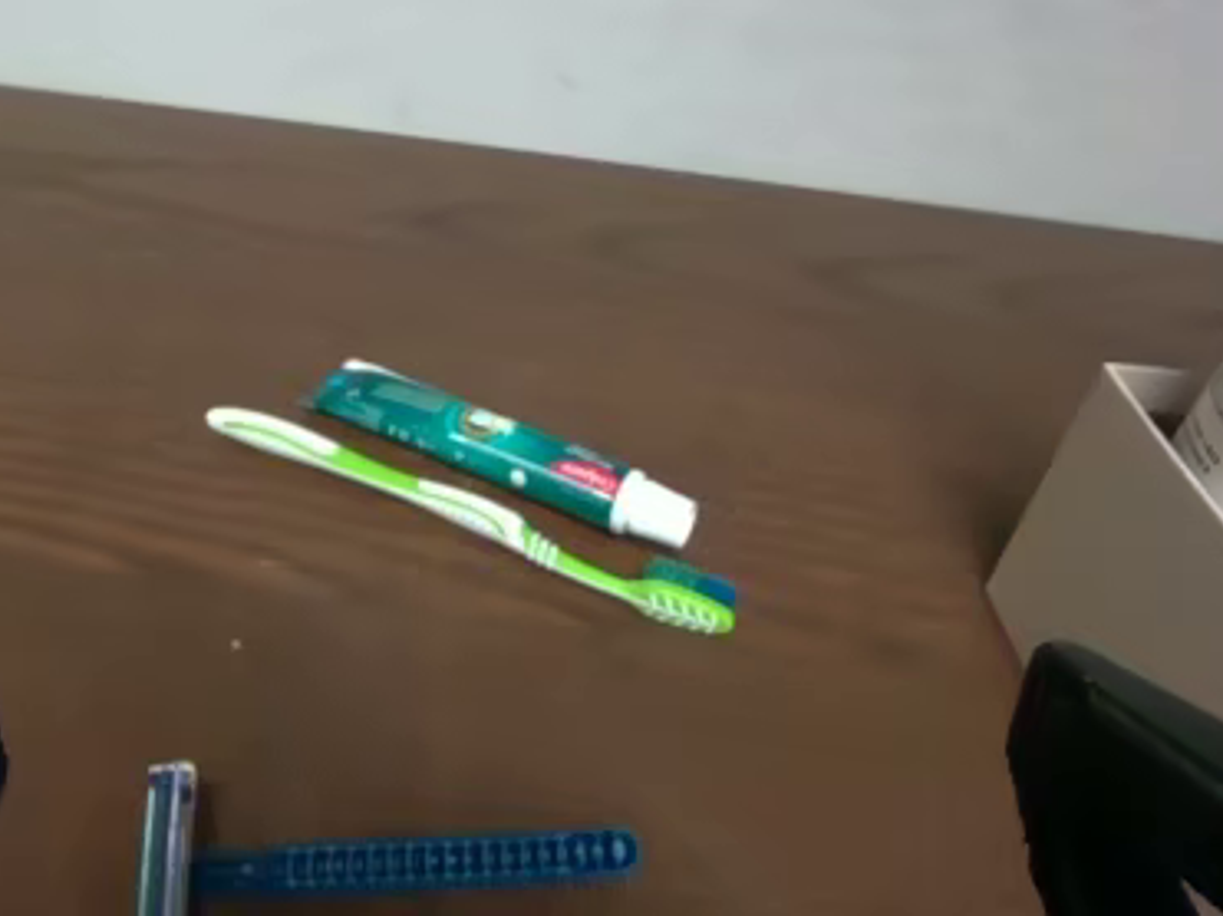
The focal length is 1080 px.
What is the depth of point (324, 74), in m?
0.60
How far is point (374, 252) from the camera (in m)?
0.50
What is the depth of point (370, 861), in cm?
24.6
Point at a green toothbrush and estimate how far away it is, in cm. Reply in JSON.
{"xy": [680, 598], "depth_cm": 32.3}
